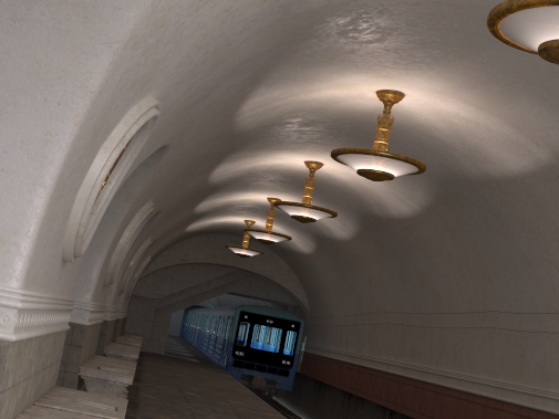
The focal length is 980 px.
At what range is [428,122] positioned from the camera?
11391mm

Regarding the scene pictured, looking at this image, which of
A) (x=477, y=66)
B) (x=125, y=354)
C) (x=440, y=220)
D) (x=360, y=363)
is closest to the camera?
(x=477, y=66)

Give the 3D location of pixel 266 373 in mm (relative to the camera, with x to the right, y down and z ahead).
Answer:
(-406, 5008, 29893)

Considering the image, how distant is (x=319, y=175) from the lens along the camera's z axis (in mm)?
16416

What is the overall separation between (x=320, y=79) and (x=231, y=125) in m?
1.49

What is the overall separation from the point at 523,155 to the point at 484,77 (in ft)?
5.30

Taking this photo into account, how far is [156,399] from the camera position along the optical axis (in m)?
14.3

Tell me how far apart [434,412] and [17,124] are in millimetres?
12843

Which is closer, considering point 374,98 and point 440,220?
point 374,98

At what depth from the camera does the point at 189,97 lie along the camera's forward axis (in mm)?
7905

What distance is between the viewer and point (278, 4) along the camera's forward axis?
674 cm

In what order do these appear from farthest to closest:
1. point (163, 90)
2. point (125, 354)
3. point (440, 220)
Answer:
point (125, 354) > point (440, 220) > point (163, 90)

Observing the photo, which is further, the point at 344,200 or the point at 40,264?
the point at 344,200

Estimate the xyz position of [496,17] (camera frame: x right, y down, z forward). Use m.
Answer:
(1.21, -1.08, 5.72)

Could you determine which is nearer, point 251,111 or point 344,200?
point 251,111

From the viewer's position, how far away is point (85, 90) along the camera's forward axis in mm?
4660

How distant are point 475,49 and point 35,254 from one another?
16.6ft

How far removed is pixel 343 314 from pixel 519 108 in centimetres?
1534

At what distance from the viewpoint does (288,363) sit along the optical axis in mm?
29944

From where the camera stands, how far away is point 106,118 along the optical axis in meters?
5.45

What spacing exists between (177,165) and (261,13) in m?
4.97

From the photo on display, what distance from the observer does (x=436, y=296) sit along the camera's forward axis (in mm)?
16655

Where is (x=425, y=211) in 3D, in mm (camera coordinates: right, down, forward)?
(2158, 42, 14906)
